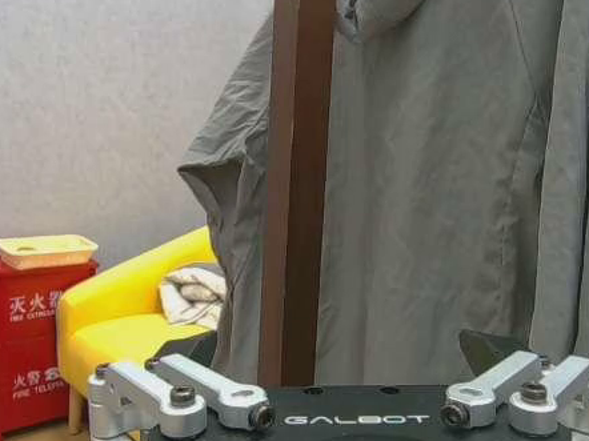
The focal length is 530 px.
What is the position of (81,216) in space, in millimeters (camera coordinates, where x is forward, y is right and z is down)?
(2065, -824, -16)

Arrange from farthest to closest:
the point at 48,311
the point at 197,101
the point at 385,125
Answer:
the point at 197,101, the point at 48,311, the point at 385,125

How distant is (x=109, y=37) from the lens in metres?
2.042

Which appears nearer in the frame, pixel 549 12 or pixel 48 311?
pixel 549 12

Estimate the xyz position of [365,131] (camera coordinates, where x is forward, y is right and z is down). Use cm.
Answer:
(44.4, 6.1, -7.6)

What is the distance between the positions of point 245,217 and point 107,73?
175.7cm

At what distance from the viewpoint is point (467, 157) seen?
36.2 cm

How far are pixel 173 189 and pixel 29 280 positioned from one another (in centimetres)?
74.7

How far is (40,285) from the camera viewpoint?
177.0cm

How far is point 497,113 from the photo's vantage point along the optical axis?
34.0 cm

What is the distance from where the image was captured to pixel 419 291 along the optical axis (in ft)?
1.274

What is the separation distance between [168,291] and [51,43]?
984 mm

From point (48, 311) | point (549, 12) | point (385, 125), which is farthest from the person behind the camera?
point (48, 311)

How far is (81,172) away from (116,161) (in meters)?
0.146

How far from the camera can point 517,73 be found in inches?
12.91

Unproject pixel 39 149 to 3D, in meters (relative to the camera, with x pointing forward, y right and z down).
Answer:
(1.932, -0.926, -0.257)

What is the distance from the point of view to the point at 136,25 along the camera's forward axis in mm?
2102

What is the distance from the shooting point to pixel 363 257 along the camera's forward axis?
0.438m

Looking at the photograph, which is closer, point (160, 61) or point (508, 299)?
point (508, 299)

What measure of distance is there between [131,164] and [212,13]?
76.4 cm

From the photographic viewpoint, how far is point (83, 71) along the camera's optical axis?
1996 mm

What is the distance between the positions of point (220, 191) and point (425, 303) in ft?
0.826

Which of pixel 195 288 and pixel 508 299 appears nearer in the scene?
pixel 508 299
